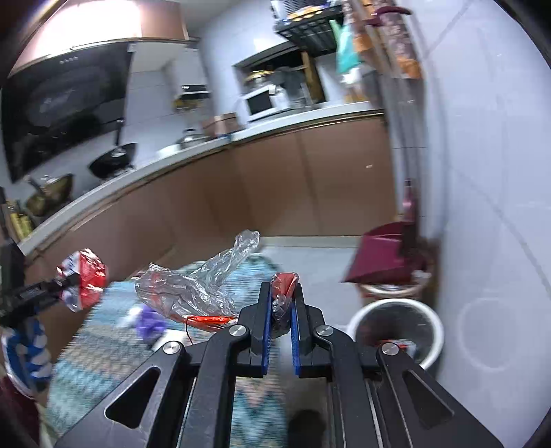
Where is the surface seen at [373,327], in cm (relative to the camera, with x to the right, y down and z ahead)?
(27.0, 27.1, 53.6)

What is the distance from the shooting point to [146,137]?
1.19 metres

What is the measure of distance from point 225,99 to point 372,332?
1.98 metres

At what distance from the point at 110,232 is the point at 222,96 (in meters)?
1.56

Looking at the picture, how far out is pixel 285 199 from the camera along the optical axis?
4.054 ft

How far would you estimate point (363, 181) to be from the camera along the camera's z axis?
0.98 meters

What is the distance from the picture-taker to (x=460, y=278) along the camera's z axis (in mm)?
343

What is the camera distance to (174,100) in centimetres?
131.6

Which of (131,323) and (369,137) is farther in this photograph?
(369,137)

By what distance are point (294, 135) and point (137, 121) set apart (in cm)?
114.5

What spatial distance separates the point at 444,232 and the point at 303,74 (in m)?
1.28

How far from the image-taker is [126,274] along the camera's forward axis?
676 millimetres

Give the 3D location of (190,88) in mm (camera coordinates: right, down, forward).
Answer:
(-736, -1192, 1309)

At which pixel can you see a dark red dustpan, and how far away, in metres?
(382, 257), 0.623 metres

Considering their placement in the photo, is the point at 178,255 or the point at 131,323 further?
the point at 178,255

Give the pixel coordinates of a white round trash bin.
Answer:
[396, 327]

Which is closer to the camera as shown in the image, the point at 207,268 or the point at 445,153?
the point at 207,268

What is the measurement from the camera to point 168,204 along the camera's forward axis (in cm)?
86.3

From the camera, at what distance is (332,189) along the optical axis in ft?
3.53
